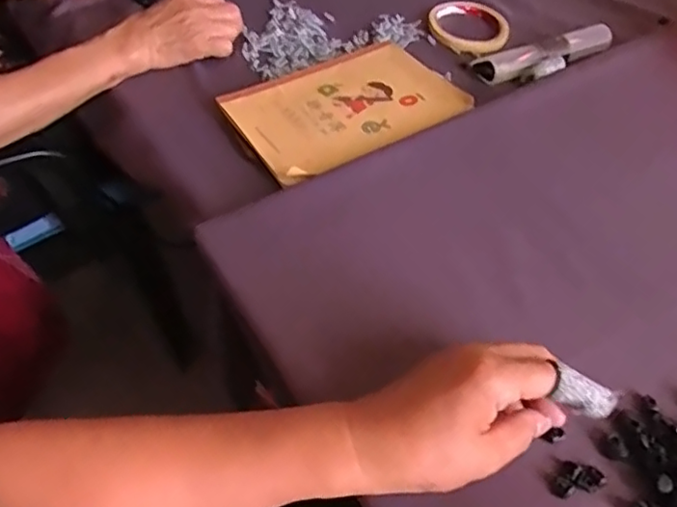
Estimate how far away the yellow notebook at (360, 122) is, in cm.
58.1
